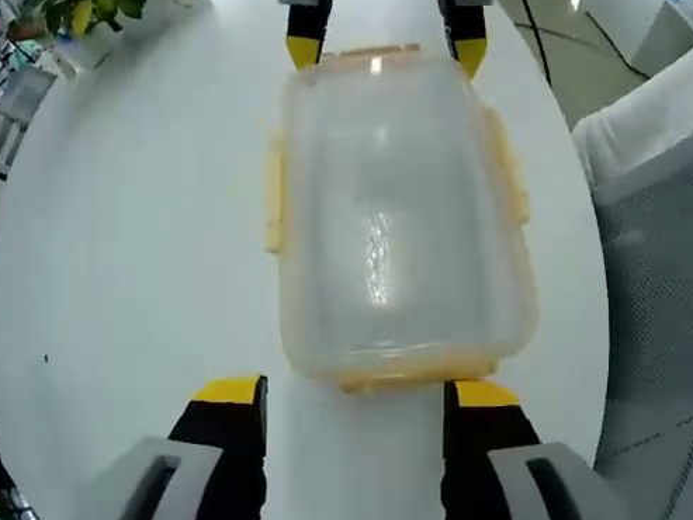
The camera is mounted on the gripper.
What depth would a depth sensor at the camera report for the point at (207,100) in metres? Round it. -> 0.26 meters
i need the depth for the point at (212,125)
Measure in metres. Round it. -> 0.24 meters
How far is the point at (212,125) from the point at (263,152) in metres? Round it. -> 0.08 meters
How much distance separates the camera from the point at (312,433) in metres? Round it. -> 0.17 meters
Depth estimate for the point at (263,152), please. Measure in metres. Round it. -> 0.23 meters
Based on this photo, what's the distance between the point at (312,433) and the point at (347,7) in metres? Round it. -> 0.43 meters
